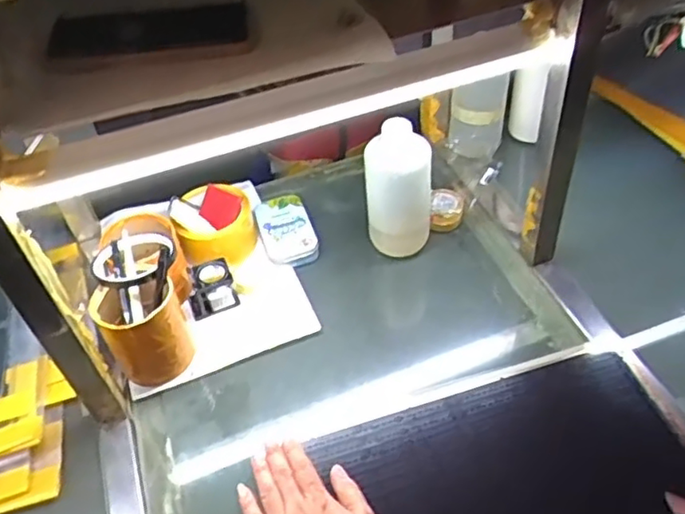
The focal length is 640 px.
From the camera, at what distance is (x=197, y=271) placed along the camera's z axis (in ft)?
2.408

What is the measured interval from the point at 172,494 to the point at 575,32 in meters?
0.561

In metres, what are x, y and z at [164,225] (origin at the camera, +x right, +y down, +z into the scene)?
(-0.206, -0.036, 0.740)

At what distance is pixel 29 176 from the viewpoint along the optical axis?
49.8cm

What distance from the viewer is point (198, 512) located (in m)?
0.593

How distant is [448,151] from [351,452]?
457 millimetres

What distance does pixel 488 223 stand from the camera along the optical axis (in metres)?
0.818

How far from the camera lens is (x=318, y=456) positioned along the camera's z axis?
61.3cm

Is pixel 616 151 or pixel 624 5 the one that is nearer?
pixel 624 5

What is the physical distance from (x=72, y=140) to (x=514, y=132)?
652mm

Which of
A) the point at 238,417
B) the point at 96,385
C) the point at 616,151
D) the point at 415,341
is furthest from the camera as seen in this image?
the point at 616,151

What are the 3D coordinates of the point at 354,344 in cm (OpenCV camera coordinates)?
(1.4, 10.1, 74.0)

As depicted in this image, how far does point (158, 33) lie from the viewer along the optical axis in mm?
543

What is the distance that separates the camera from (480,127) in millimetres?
880

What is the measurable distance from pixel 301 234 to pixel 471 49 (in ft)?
1.052

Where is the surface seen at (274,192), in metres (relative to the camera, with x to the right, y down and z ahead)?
(-0.099, -0.094, 0.930)

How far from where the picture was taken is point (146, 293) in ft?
2.252

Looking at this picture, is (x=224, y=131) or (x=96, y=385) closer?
(x=224, y=131)

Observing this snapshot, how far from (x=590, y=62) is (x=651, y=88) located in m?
0.508

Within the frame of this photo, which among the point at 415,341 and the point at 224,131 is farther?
the point at 415,341

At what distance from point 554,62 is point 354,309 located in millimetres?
347

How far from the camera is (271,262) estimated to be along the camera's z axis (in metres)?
0.792

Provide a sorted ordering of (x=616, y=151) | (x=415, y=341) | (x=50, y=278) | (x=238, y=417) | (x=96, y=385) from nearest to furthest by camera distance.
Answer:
1. (x=50, y=278)
2. (x=96, y=385)
3. (x=238, y=417)
4. (x=415, y=341)
5. (x=616, y=151)
